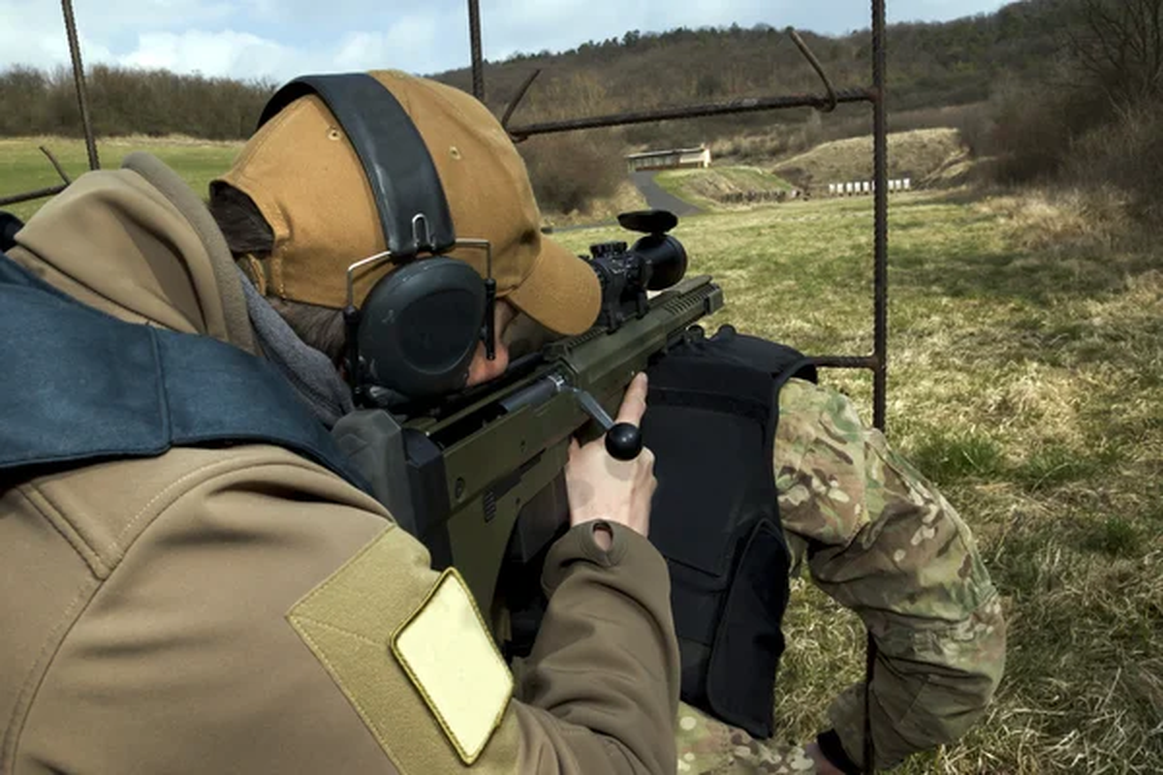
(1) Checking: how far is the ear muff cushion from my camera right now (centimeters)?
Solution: 83.2 cm
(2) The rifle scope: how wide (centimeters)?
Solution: 8.4 cm
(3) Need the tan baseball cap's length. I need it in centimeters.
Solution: 25.4 cm
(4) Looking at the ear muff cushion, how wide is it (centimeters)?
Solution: 7.9 cm
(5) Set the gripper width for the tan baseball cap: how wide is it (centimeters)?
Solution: 15.7 cm
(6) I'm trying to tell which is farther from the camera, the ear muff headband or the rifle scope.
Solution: the rifle scope
